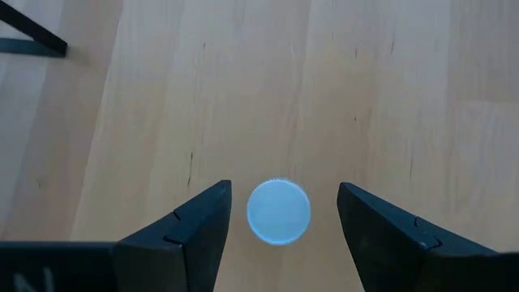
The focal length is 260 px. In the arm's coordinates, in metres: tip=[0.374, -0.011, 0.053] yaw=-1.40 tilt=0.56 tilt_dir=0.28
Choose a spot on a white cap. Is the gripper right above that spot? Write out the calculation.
White cap: pixel (278, 205)
Spot straight below the gripper: (286, 194)
Error right in the picture ≈ -0.003 m
Error up in the picture ≈ -0.005 m
Picture right, in the arm's axes = (cos(yaw), sin(yaw)) = (cos(-1.40), sin(-1.40)) = (0.170, -0.985)
Picture up, in the arm's axes = (-sin(yaw), cos(yaw)) = (0.985, 0.170)
Move = error right * picture right + error up * picture up = -0.003 * (0.170, -0.985) + (-0.005) * (0.985, 0.170) = (-0.005, 0.002) m
Goal = tip + move = (0.374, -0.011) + (-0.005, 0.002) = (0.369, -0.009) m
Length of the move = sqrt((-0.005)^2 + 0.002^2) = 0.005 m
Lined up (within 0.02 m)? 0.005 < 0.02, so yes
